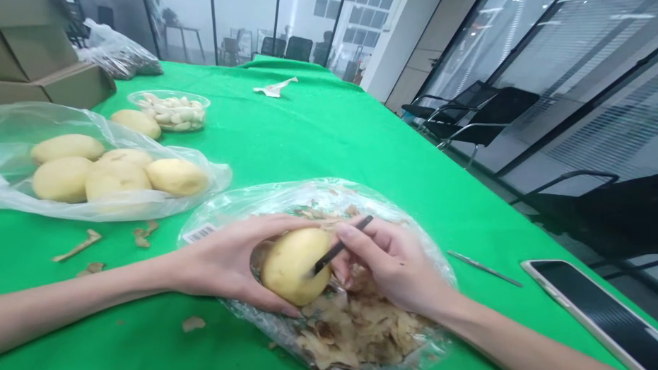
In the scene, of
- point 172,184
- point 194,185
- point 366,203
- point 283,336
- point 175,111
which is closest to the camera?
point 283,336

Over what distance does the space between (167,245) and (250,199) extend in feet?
0.35

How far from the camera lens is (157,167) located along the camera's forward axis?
0.782 ft

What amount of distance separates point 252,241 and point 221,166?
0.21 m

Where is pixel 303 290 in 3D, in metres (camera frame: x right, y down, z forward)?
(-0.019, 0.106, 0.156)

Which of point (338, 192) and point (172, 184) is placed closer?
point (172, 184)

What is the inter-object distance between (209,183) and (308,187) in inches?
5.43

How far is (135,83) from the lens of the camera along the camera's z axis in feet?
2.08

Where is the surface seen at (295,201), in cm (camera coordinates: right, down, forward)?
(-4.7, 2.9, 30.2)

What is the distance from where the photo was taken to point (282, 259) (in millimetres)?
168

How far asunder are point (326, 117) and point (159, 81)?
0.57 metres

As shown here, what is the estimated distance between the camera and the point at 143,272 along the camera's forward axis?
0.13 m

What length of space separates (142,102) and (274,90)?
0.55 meters

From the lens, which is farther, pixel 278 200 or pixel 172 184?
pixel 278 200

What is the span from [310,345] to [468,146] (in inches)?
112.20

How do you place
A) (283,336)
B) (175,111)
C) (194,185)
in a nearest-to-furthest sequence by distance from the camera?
(283,336) < (194,185) < (175,111)

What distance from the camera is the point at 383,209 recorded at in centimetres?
32.7

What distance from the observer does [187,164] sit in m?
0.26

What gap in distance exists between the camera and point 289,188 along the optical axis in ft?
0.99

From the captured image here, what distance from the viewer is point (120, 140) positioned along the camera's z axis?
279mm

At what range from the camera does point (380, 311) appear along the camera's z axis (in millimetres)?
186

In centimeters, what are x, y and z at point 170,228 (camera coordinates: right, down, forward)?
(-17.3, 6.3, 21.7)
